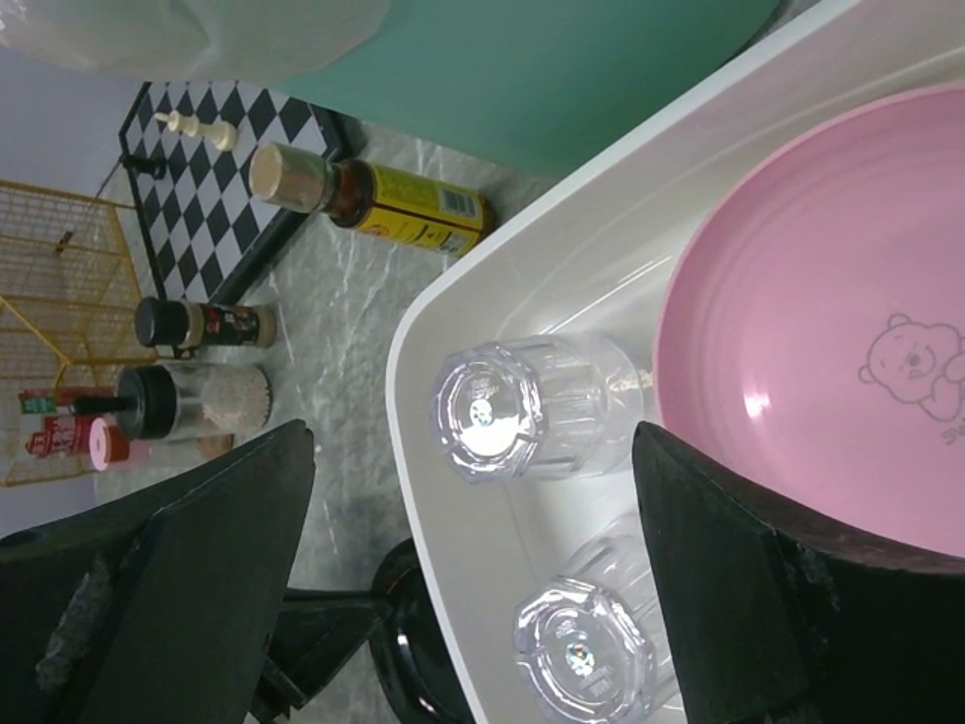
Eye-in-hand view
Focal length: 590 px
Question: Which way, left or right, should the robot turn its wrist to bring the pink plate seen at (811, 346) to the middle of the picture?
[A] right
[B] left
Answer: A

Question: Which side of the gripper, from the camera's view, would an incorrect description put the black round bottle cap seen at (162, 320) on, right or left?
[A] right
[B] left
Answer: A

